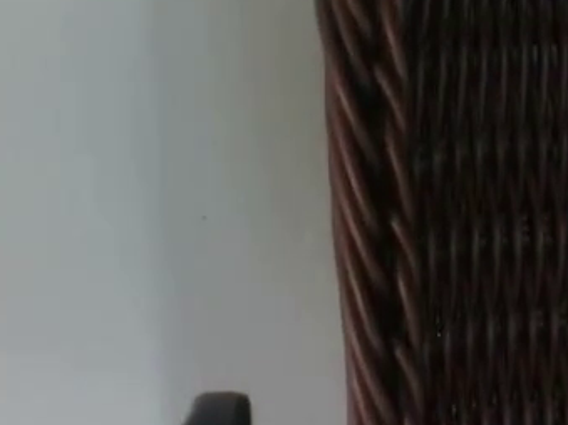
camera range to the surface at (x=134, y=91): 25.6 centimetres
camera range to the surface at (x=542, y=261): 26.4 centimetres
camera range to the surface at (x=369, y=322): 20.1 centimetres
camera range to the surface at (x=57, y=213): 25.2 centimetres
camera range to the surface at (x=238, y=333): 26.1 centimetres
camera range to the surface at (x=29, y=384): 25.0 centimetres
